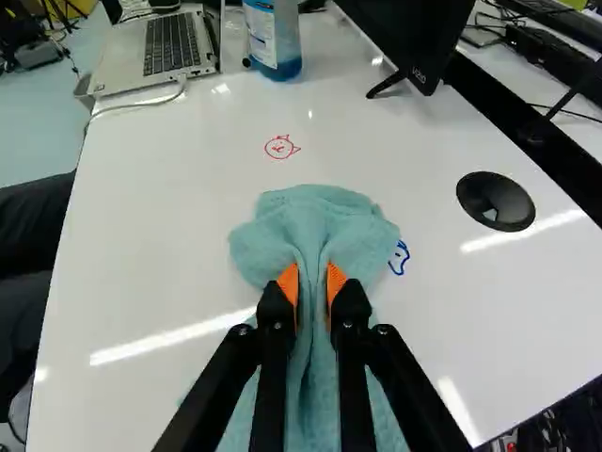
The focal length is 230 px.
[request] To put the blue drawing at column 396, row 266 dead centre, is aiming the camera a bit more to the left the correct fix?
[reply] no
[request] Which would be the incorrect pick if the instruction was 'take the one on the left in this view', the bottle at column 273, row 19 or the blue drawing at column 396, row 266?
[reply] the blue drawing
[request] Looking from the bottom of the picture upward, is the bottle at column 273, row 19 seen later than the blue drawing at column 396, row 266?
[reply] yes
